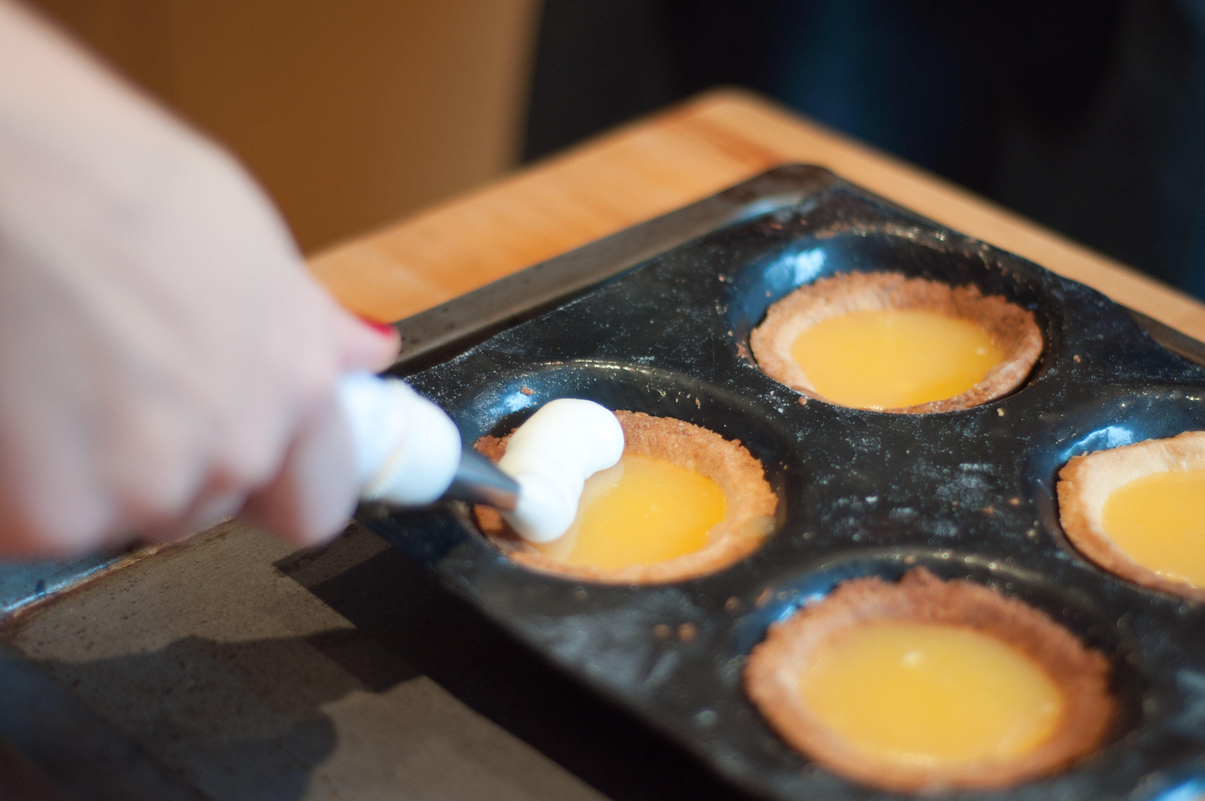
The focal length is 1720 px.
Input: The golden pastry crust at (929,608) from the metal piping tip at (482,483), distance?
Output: 5 in
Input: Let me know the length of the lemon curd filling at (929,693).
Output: 3 in
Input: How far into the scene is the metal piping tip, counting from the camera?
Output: 18 in
